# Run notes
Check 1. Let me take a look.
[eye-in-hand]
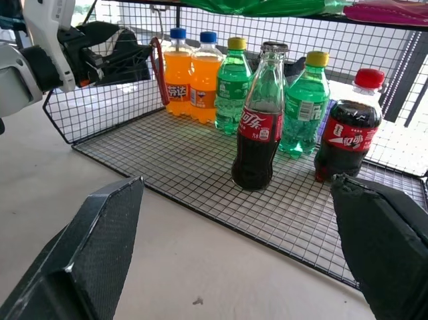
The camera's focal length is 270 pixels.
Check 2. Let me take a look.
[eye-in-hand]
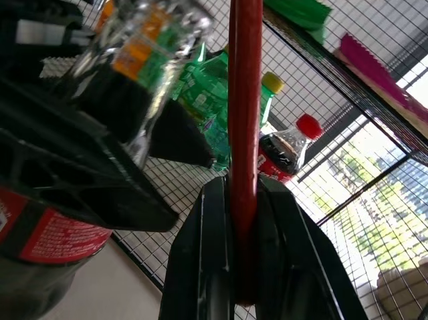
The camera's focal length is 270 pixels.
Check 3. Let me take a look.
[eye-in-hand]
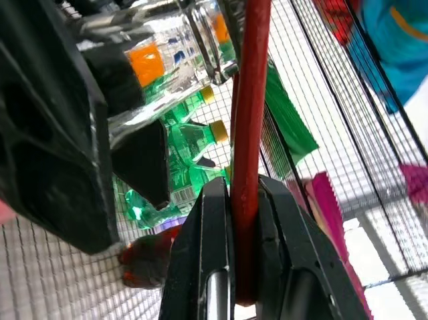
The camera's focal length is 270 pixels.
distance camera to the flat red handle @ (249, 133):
6.8 centimetres
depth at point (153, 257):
28.3 centimetres
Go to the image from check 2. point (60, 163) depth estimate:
7.1 centimetres
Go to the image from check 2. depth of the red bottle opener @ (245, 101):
6.8 centimetres
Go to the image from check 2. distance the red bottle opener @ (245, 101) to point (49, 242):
9.3 centimetres
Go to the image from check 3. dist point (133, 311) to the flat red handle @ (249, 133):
29.6 centimetres
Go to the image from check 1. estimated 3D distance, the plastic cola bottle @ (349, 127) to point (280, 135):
8.3 centimetres
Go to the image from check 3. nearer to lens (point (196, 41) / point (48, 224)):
point (48, 224)
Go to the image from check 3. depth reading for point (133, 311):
28.7 centimetres
